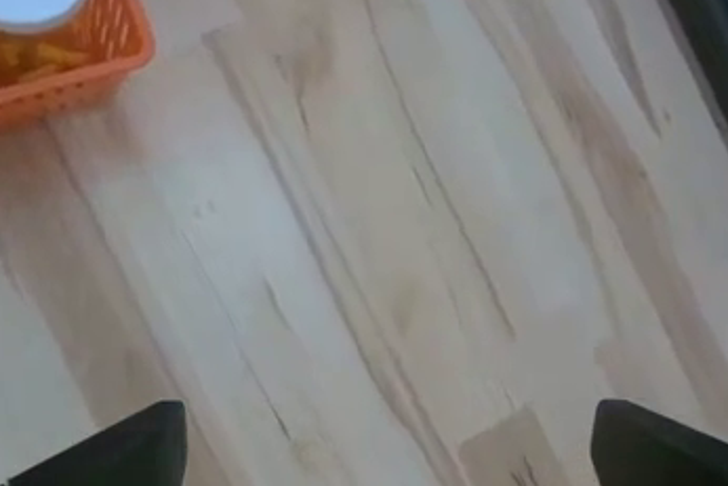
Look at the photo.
Q1. Is the basket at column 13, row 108 left or right of the robot hand?
A1. left

Q2. How far should the end effector advance along its axis to be level with the basket? Roughly is fine.
A2. approximately 158 millimetres

